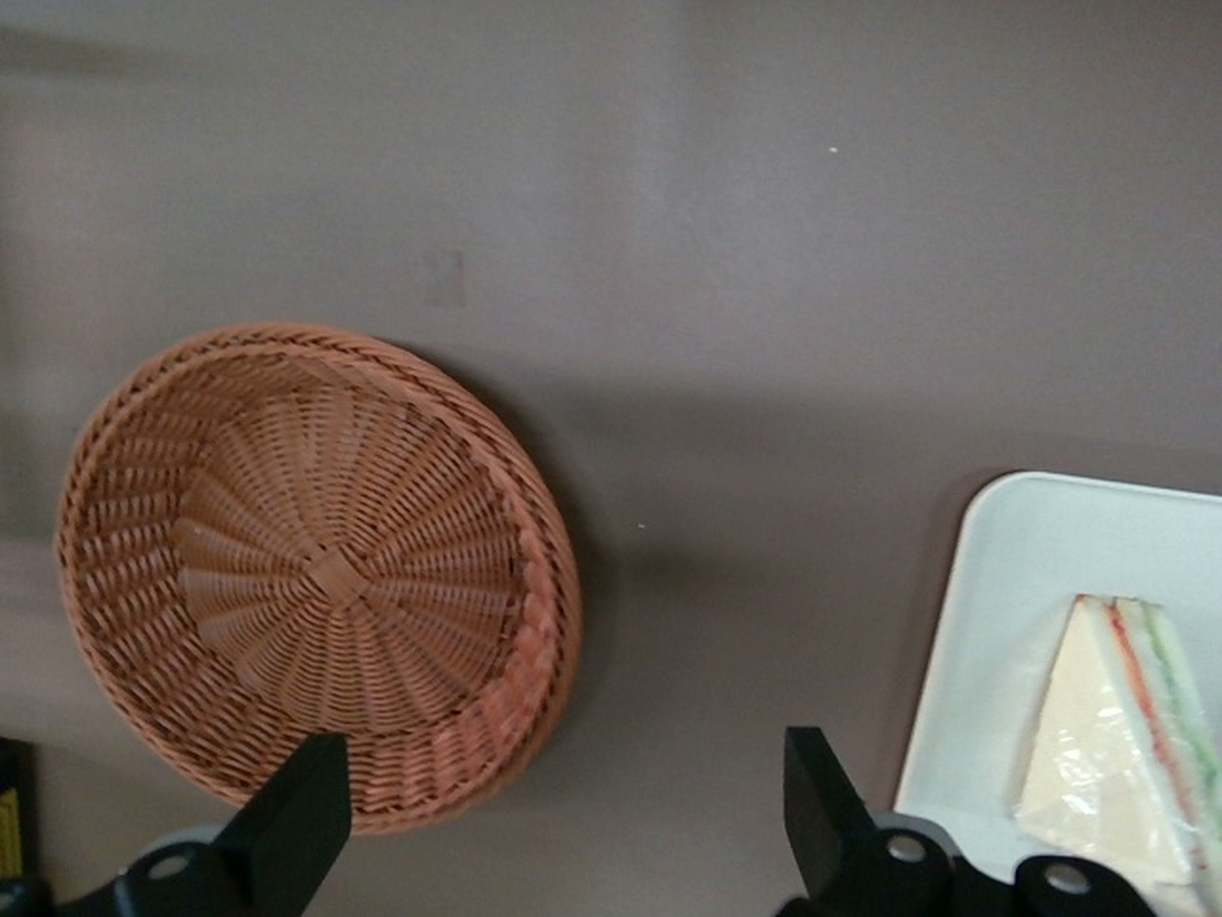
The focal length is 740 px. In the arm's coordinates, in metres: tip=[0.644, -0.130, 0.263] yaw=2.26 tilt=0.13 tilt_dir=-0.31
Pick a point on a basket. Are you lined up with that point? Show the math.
Basket: at (316, 574)
Where the gripper would land: (644, 452)
Error right in the image: about -0.196 m
Error up in the image: about -0.073 m
Image right, in the arm's axes = (cos(yaw), sin(yaw)) = (cos(2.26), sin(2.26)) = (-0.636, 0.772)
Image up, in the arm's axes = (-sin(yaw), cos(yaw)) = (-0.772, -0.636)
Move = error right * image right + error up * image up = -0.196 * (-0.636, 0.772) + (-0.073) * (-0.772, -0.636) = (0.181, -0.105) m
Goal = tip + move = (0.644, -0.130) + (0.181, -0.105) = (0.825, -0.235) m
Length of the move = sqrt(0.181^2 + (-0.105)^2) = 0.209 m
Lined up (within 0.02 m)? 0.209 >= 0.02, so no
